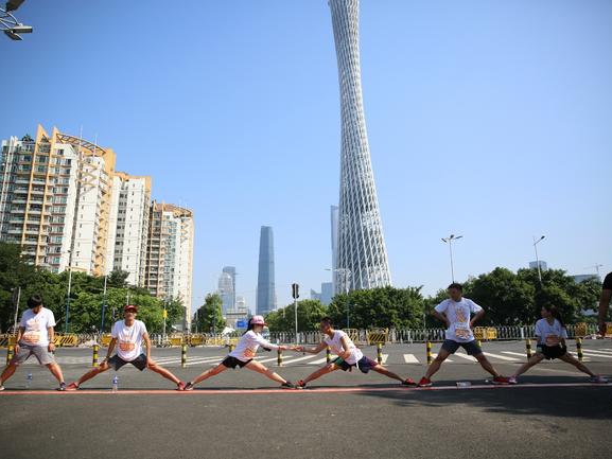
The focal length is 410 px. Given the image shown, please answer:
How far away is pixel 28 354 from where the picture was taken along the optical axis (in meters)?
7.41

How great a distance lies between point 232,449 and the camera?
3.79m

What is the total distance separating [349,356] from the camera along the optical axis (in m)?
7.23

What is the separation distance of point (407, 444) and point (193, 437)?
217 cm

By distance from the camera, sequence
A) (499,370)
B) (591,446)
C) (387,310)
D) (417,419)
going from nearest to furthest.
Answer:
(591,446) < (417,419) < (499,370) < (387,310)

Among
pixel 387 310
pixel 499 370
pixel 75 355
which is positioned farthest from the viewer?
pixel 387 310

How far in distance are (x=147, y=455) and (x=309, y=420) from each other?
1942 mm

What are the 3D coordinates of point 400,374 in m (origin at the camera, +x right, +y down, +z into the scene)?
(2.38, 3.65, 10.26)

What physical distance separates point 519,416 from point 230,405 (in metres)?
3.86

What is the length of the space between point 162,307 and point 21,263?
27145 millimetres

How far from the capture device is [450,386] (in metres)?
7.68

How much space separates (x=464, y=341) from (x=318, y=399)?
298cm

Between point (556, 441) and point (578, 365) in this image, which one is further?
point (578, 365)

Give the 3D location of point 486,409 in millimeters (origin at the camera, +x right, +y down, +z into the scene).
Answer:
(2369, 2365, 5347)

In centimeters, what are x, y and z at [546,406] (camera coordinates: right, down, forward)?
(321, 236, 542)

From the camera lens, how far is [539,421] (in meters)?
4.61

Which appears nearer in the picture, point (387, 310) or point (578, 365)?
point (578, 365)

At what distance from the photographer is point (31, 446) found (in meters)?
3.95

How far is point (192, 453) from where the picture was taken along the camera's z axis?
3.72m

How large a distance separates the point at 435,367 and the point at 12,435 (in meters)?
6.28

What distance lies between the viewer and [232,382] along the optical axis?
371 inches

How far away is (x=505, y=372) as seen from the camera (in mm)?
10261

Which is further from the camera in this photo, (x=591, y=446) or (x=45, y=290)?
(x=45, y=290)
